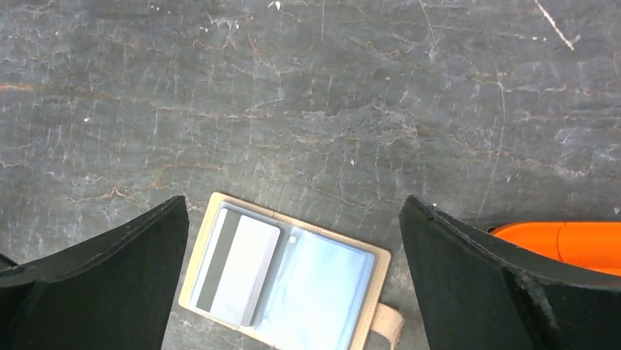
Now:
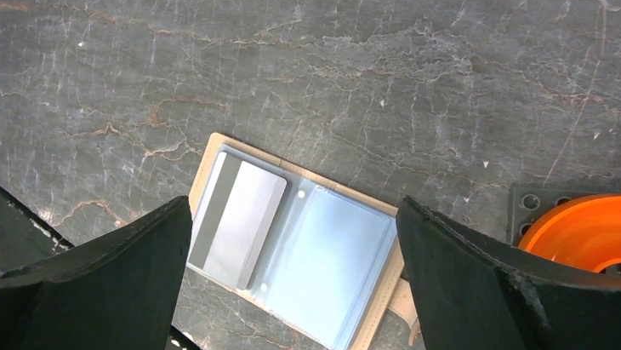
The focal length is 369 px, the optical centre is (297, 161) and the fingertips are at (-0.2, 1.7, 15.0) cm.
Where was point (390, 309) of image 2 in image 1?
[372, 330]
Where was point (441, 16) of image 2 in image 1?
[392, 95]
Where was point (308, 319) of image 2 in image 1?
[305, 345]
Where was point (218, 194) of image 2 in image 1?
[221, 245]
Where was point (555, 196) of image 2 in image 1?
[486, 226]
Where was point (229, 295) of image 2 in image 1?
[233, 334]
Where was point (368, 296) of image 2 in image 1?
[354, 321]
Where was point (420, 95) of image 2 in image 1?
[381, 155]
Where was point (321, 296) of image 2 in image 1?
[316, 325]
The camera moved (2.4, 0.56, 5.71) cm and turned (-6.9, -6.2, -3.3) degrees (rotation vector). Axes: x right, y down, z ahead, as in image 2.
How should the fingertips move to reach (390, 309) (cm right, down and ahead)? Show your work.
Same point in image 1: (372, 330)
Lens distortion: small
Corrected for the turn = (372, 330) rotated by (6.9, 6.2, 3.3) degrees = (402, 287)
Shift in y = 287 - 309 = -22 px
Pixels from centre = 287 - 161 = 126 px
Depth = (focal length × move down - pixels from centre × move ahead) / shift = (369 × 0.56 - 126 × 5.71) / (-22) = (206.64 - 719.46) / (-22) = -512.82 / (-22) = 23.3 cm
Right of the camera = (x - centre x) × depth / focal length = (390 - 297) × 23.3 / 369 = 5.9 cm
Down from the camera = (y - centre y) × depth / focal length = (309 - 161) × 23.3 / 369 = 9.3 cm
Offset = (right, down, depth) - fingertips = (5.9, 9.3, 23.3) - (-0.2, 1.7, 15.0) = (6.1, 7.6, 8.3) cm
Would closing now pinch that exact spot? no
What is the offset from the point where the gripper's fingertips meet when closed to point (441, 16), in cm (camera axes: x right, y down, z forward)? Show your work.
Same point in image 1: (392, 95)
Lens distortion: small
Corrected for the turn = (392, 95) rotated by (6.9, 6.2, 3.3) degrees = (445, 52)
Shift in y = 52 - 16 = 36 px
Pixels from centre = 52 - 161 = -109 px
Depth = (focal length × move down - pixels from centre × move ahead) / shift = (369 × 0.56 - (-109) × 5.71) / 36 = (206.64 - (-622.39)) / 36 = 829.03 / 36 = 23.0 cm
Right of the camera = (x - centre x) × depth / focal length = (441 - 297) × 23.0 / 369 = 9.0 cm
Down from the camera = (y - centre y) × depth / focal length = (16 - 161) × 23.0 / 369 = -9.0 cm
Offset = (right, down, depth) - fingertips = (9.0, -9.0, 23.0) - (-0.2, 1.7, 15.0) = (9.2, -10.7, 8.0) cm
Would closing now pinch that exact spot? no
